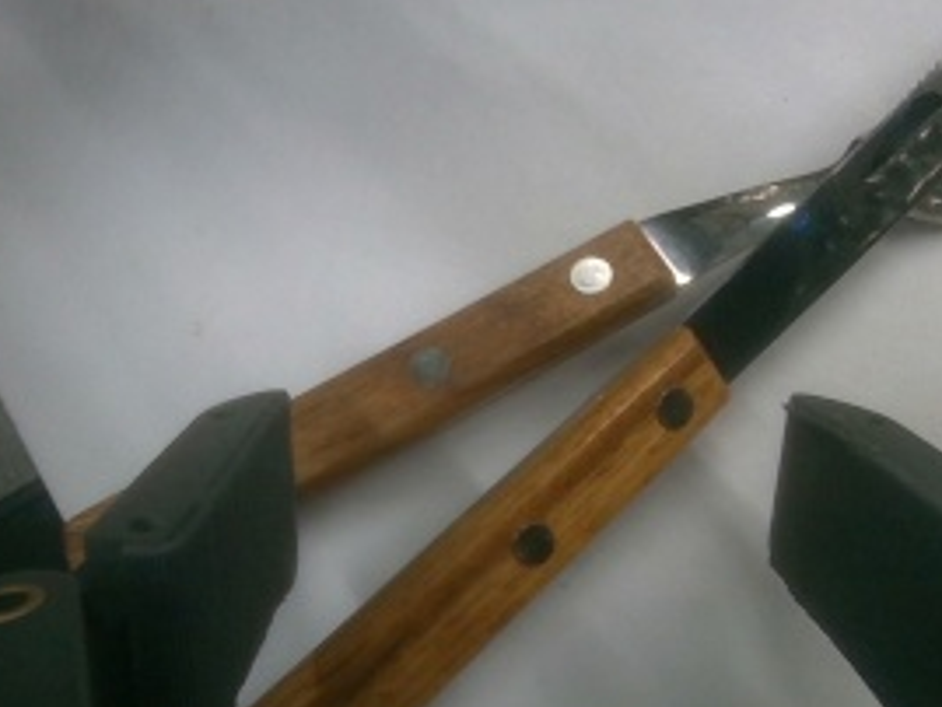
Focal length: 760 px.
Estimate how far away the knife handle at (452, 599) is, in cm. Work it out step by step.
True size: about 1.4 cm
Opposite edges: (417, 562), (489, 639)
Size in pixels = sqrt((489 - 417)^2 + (639 - 562)^2) = 105 px
Depth = focal length * true size / size in pixels = 760 * 1.4 / 105 = 10.1 cm
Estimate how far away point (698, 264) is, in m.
0.11
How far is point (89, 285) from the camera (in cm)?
14.2
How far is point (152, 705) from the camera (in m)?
0.06
